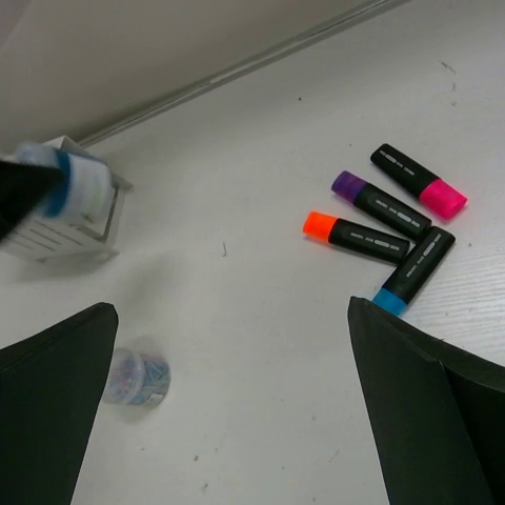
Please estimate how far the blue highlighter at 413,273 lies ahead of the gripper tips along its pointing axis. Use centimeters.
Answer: about 13.6 centimeters
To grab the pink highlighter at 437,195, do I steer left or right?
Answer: right
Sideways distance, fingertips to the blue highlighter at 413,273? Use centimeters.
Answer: 15.0 centimeters right
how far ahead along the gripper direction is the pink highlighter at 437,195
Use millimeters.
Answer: about 197 millimeters
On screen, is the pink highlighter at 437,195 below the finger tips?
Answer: no
